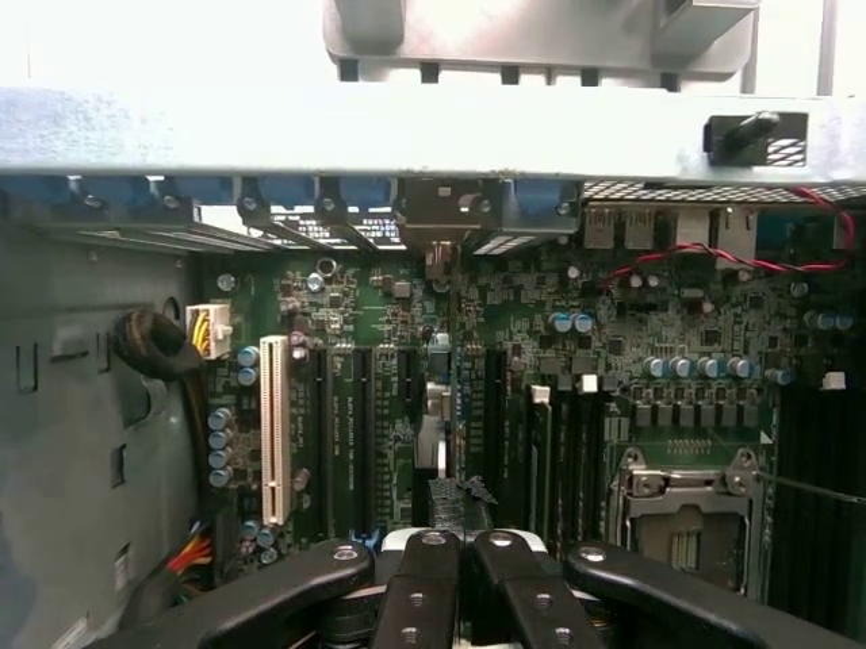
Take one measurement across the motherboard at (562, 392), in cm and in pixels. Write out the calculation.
True size: about 27.2 cm
Edges: (209, 376), (776, 403)
Apparent size = sqrt((776 - 209)^2 + (403 - 376)^2) = 568 px
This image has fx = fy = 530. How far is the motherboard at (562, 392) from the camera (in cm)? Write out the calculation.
Depth = focal length * true size / apparent size = 530 * 27.2 / 568 = 25.4 cm
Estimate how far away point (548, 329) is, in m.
0.25
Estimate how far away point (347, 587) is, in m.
0.09
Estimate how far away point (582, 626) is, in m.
0.08
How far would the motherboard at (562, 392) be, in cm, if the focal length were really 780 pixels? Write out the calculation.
Depth = focal length * true size / apparent size = 780 * 27.2 / 568 = 37.4 cm
